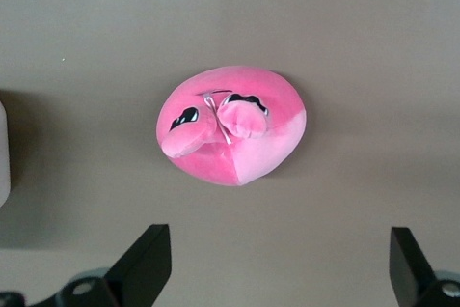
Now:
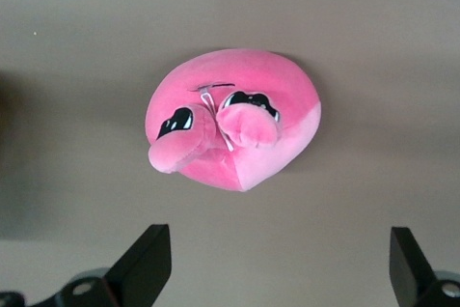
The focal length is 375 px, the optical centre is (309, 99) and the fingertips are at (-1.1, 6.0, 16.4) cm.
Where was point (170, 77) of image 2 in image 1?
[178, 89]
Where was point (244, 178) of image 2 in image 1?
[241, 170]
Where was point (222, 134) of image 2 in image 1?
[221, 129]
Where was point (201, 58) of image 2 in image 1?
[204, 73]
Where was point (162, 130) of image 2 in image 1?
[172, 126]
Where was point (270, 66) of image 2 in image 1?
[262, 77]
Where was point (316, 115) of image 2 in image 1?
[302, 119]
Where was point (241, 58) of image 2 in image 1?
[237, 71]
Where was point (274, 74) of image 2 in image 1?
[265, 84]
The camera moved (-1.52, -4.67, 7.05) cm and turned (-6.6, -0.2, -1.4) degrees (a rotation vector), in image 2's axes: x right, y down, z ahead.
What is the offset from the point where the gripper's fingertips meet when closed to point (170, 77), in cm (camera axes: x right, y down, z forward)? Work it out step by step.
Same point in image 1: (178, 89)
Lens distortion: small
Without the rotation = (178, 89) rotated by (6.6, 0.2, 1.4) degrees = (179, 42)
Shift in y = 42 - 77 = -35 px
Pixels from centre = 42 - 99 = -57 px
Depth = (focal length * move down - pixels from centre * move ahead) / shift = (375 * (-4.67) - (-57) * 7.05) / (-35) = (-1751.25 - (-401.85)) / (-35) = -1349.4 / (-35) = 38.6 cm
Right of the camera = (x - centre x) * depth / focal length = (170 - 309) * 38.6 / 375 = -14.3 cm
Down from the camera = (y - centre y) * depth / focal length = (77 - 99) * 38.6 / 375 = -2.3 cm
Offset = (right, down, depth) - fingertips = (-14.3, -2.3, 38.6) - (-1.1, 6.0, 16.4) = (-13.2, -8.3, 22.2) cm
Is that point where the fingertips would close? no
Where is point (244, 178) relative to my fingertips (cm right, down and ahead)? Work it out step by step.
Same point in image 1: (241, 170)
Lens distortion: small
Without the rotation = (241, 170) rotated by (6.6, 0.2, 1.4) degrees = (242, 124)
Shift in y = 124 - 178 = -54 px
Pixels from centre = 124 - 99 = 25 px
Depth = (focal length * move down - pixels from centre * move ahead) / shift = (375 * (-4.67) - 25 * 7.05) / (-54) = (-1751.25 - 176.25) / (-54) = -1927.5 / (-54) = 35.7 cm
Right of the camera = (x - centre x) * depth / focal length = (244 - 309) * 35.7 / 375 = -6.2 cm
Down from the camera = (y - centre y) * depth / focal length = (178 - 99) * 35.7 / 375 = 7.5 cm
Offset = (right, down, depth) - fingertips = (-6.2, 7.5, 35.7) - (-1.1, 6.0, 16.4) = (-5.1, 1.5, 19.3) cm
Is that point where the fingertips would close? no
